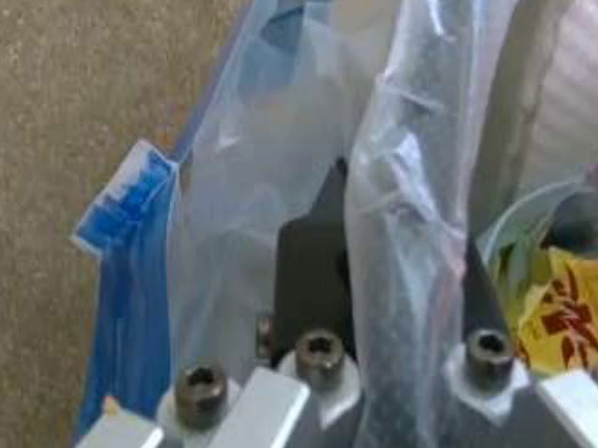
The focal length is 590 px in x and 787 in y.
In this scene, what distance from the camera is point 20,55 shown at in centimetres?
32.3

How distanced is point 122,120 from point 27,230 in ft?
0.23

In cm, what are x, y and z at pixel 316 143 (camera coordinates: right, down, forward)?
(0.4, -1.5, 14.9)

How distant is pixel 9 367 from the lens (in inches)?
11.96

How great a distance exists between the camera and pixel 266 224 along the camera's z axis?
0.15 meters

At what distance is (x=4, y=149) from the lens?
1.033ft

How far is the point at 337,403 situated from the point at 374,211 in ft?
0.08

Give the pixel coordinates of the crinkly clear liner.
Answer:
[410,139]

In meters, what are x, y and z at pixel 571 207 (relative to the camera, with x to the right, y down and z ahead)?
(0.080, -0.004, 0.171)

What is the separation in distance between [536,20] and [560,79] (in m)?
0.01

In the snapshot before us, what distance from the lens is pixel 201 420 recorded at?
0.312 ft

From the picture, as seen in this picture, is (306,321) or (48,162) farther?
(48,162)

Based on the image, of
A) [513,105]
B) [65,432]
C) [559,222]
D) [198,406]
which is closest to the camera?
[198,406]

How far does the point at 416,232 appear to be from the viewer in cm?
10.4

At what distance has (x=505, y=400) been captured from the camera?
0.319ft

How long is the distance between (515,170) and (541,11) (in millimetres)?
31

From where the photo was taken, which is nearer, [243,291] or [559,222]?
[243,291]

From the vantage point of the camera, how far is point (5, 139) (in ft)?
1.03
